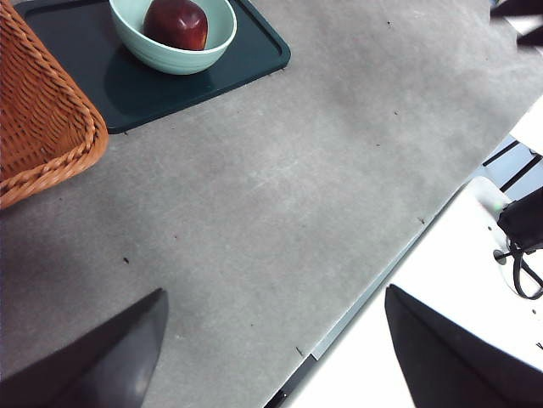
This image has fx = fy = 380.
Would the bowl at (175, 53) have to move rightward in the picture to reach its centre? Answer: Yes
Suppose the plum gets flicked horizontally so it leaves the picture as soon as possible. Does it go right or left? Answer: Left
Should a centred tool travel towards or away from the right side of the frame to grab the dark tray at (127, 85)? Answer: Away from
